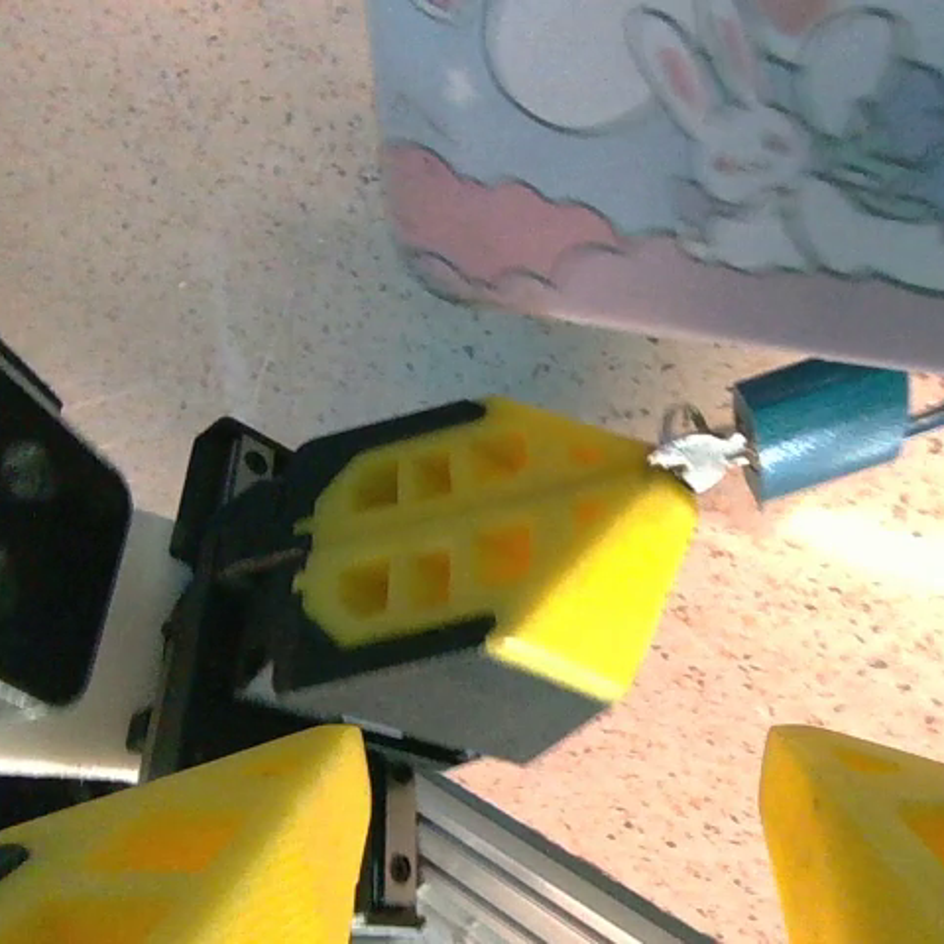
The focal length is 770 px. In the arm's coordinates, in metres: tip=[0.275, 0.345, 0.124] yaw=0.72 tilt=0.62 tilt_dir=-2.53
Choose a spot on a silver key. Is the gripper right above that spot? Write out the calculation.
Silver key: at (705, 463)
Spot straight below the gripper: (846, 472)
Offset right in the image: about -0.006 m
Offset up in the image: about 0.022 m
Image right, in the arm's axes = (cos(yaw), sin(yaw)) = (cos(0.72), sin(0.72)) = (0.752, 0.659)
Image up, in the arm's axes = (-sin(yaw), cos(yaw)) = (-0.659, 0.752)
Move = offset right * image right + offset up * image up = -0.006 * (0.752, 0.659) + 0.022 * (-0.659, 0.752) = (-0.019, 0.013) m
New position = tip + move = (0.275, 0.345) + (-0.019, 0.013) = (0.256, 0.358) m
Length of the move = sqrt((-0.019)^2 + 0.013^2) = 0.023 m
Lined up (within 0.02 m)? 0.023 >= 0.02, so no
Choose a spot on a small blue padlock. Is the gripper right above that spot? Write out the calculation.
Small blue padlock: at (823, 425)
Spot straight below the gripper: (846, 472)
Offset right in the image: about 0.010 m (measured parallel to the ground, though from here the point appears left of the landing spot)
Offset up in the image: about 0.030 m
Image right, in the arm's axes = (cos(yaw), sin(yaw)) = (cos(0.72), sin(0.72)) = (0.752, 0.659)
Image up, in the arm's axes = (-sin(yaw), cos(yaw)) = (-0.659, 0.752)
Move = offset right * image right + offset up * image up = 0.010 * (0.752, 0.659) + 0.030 * (-0.659, 0.752) = (-0.012, 0.029) m
New position = tip + move = (0.275, 0.345) + (-0.012, 0.029) = (0.263, 0.374) m
Length of the move = sqrt((-0.012)^2 + 0.029^2) = 0.031 m
Lined up (within 0.02 m)? 0.031 >= 0.02, so no
